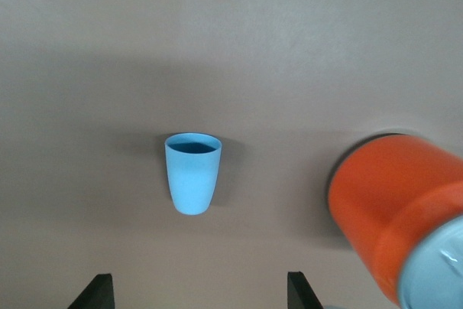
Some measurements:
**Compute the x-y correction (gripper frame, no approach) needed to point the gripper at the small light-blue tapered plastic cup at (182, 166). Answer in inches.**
Left by 1.5 inches, up by 1.4 inches.

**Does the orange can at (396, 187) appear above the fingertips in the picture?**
Yes.

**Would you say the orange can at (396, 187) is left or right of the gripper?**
Right.

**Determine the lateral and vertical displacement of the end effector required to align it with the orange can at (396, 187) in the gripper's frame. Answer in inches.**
Right by 8.2 inches, up by 0.8 inches.

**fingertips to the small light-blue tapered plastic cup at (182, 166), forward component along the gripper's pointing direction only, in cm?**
23.7 centimeters.

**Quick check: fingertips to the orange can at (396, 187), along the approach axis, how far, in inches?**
6.5 inches.

